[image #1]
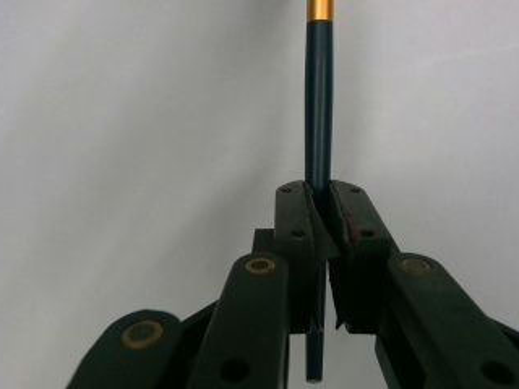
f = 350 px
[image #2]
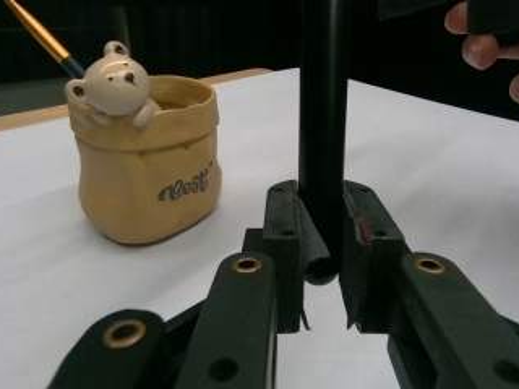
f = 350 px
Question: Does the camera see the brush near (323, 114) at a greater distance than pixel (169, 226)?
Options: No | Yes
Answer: No

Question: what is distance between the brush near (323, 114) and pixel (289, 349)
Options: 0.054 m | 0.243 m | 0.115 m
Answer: 0.115 m

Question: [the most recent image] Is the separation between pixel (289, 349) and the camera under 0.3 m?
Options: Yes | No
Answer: Yes

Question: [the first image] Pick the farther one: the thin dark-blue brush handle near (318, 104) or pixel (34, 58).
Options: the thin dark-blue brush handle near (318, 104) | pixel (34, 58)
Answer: pixel (34, 58)

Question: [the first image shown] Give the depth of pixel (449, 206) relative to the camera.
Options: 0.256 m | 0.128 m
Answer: 0.128 m

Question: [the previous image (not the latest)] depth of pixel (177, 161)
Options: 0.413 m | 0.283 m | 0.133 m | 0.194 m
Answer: 0.133 m

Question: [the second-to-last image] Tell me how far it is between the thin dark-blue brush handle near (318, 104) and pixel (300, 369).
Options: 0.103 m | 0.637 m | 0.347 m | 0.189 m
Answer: 0.103 m

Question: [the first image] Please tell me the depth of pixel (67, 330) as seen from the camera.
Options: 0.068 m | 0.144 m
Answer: 0.144 m

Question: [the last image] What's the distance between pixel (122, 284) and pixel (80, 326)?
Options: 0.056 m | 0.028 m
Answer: 0.028 m

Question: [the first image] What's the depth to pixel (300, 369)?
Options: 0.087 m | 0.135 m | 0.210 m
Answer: 0.135 m

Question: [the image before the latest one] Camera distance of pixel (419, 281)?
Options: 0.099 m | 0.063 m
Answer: 0.063 m

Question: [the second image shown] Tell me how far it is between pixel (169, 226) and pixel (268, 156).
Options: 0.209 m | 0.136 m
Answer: 0.136 m

